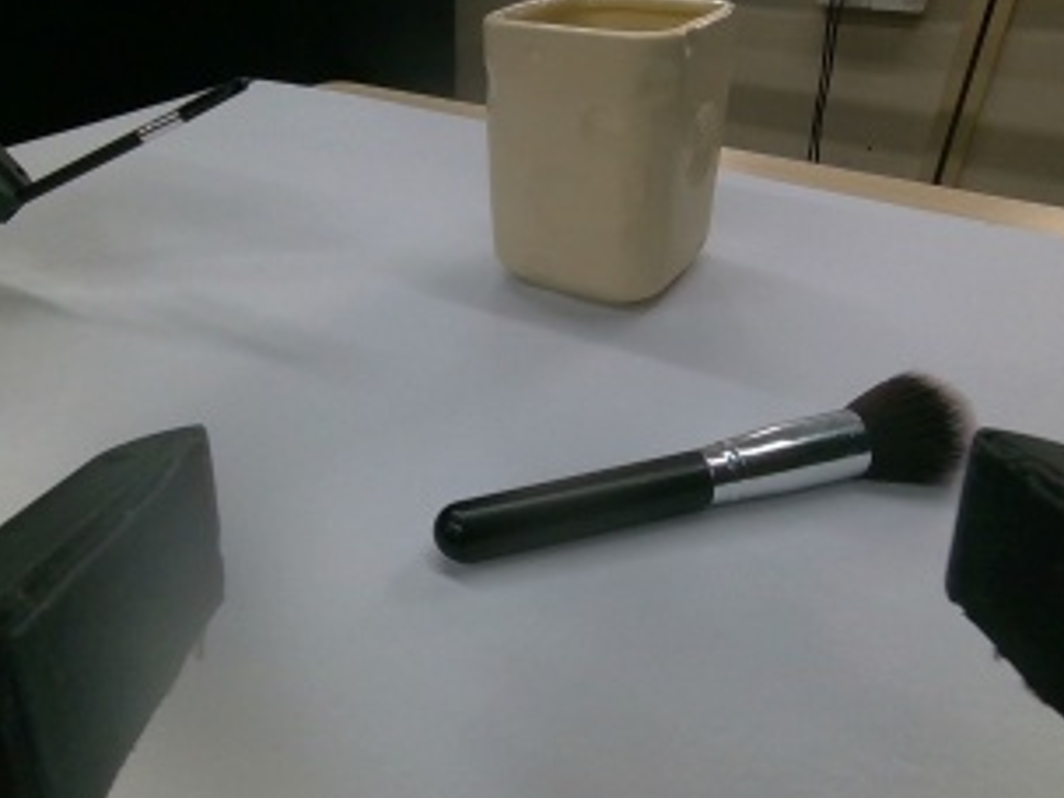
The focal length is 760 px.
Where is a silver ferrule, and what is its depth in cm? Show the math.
Position in the image: (799, 453)
Endpoints: (712, 473), (866, 439)
Span in pixels = √((866 − 712)² + (473 − 439)²) = 158 px
Real span ≈ 4.8 cm
Distance = focal length × real span ÷ span in pixels = 760 × 4.8 ÷ 158 = 23.1 cm
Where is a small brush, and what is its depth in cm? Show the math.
Position in the image: (894, 439)
Endpoints: (441, 511), (966, 420)
Span in pixels = √((966 − 441)² + (511 − 420)²) = 533 px
Real span ≈ 15.6 cm
Distance = focal length × real span ÷ span in pixels = 760 × 15.6 ÷ 533 = 22.2 cm
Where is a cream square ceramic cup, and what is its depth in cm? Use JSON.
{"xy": [610, 61], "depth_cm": 26.0}
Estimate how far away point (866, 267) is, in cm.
34.5
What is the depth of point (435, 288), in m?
0.341
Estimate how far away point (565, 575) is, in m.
0.208
